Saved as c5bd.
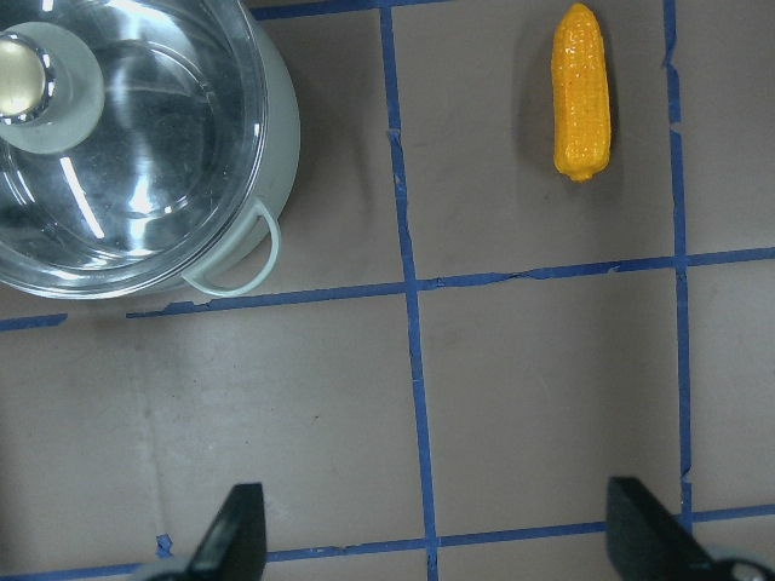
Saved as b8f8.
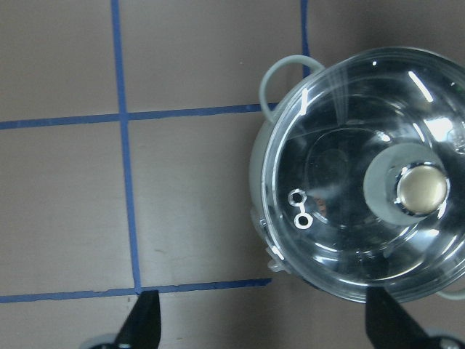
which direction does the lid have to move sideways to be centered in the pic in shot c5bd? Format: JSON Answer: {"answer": "right"}
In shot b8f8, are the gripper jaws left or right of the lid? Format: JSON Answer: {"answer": "left"}
